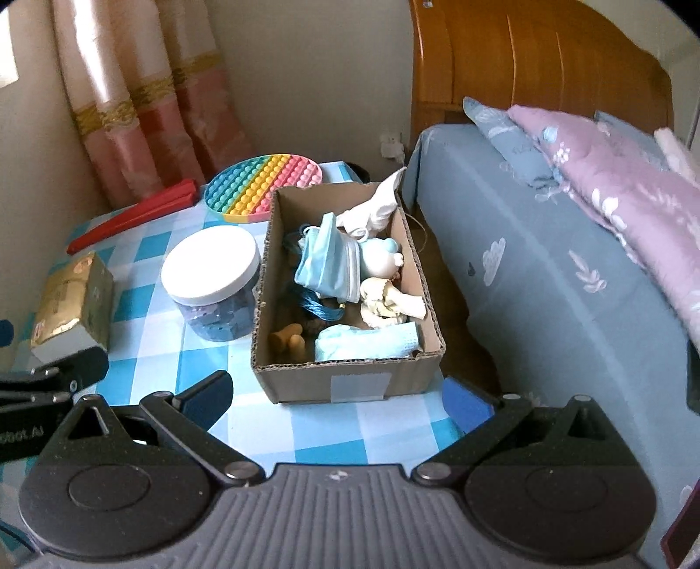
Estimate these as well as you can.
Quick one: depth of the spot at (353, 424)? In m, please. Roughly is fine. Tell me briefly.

The spot at (353, 424) has a depth from the camera of 0.25 meters.

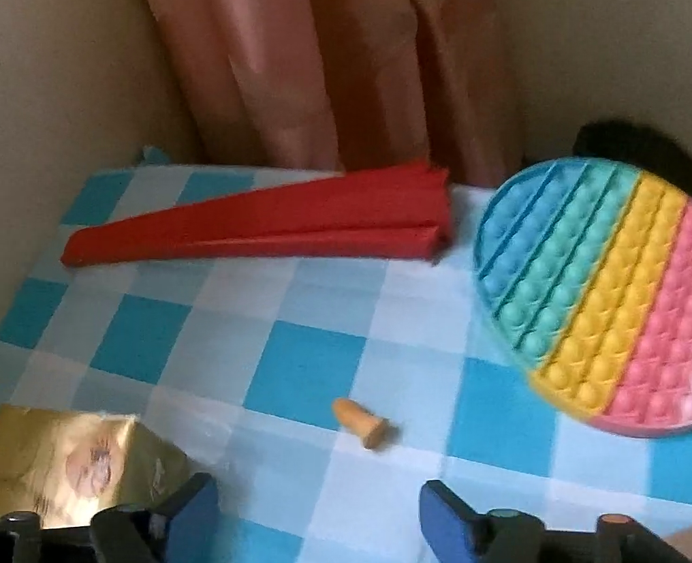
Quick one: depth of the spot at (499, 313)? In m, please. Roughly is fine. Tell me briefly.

The spot at (499, 313) has a depth from the camera of 0.26 meters.

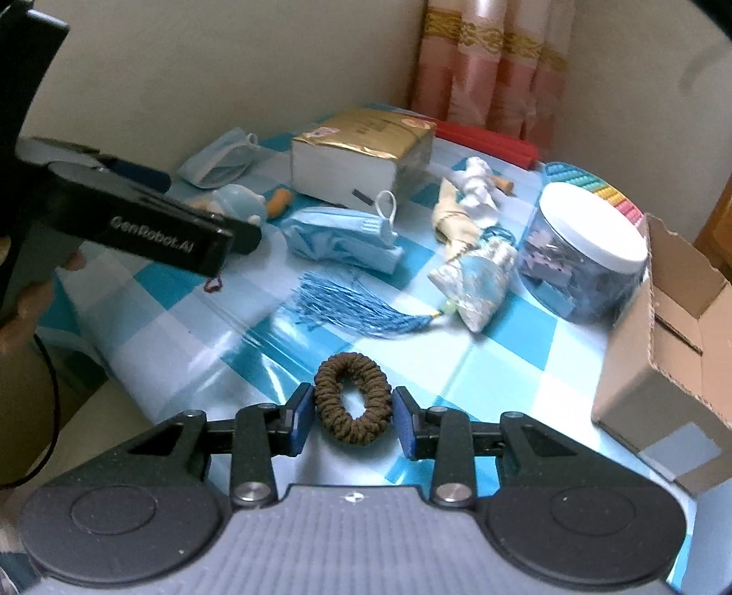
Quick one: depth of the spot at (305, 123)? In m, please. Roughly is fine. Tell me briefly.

The spot at (305, 123) has a depth from the camera of 0.43 meters.

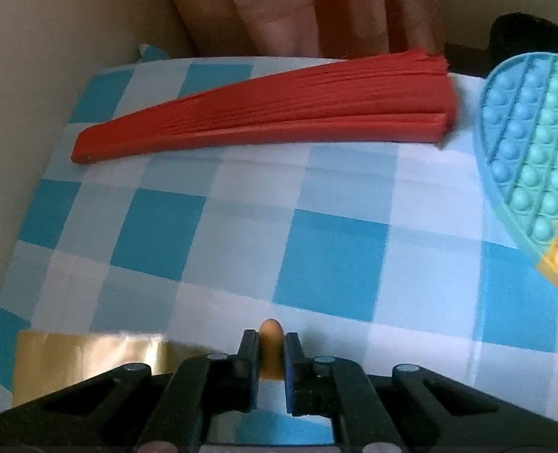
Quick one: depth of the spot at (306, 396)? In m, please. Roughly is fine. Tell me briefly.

The spot at (306, 396) has a depth from the camera of 0.10 meters.

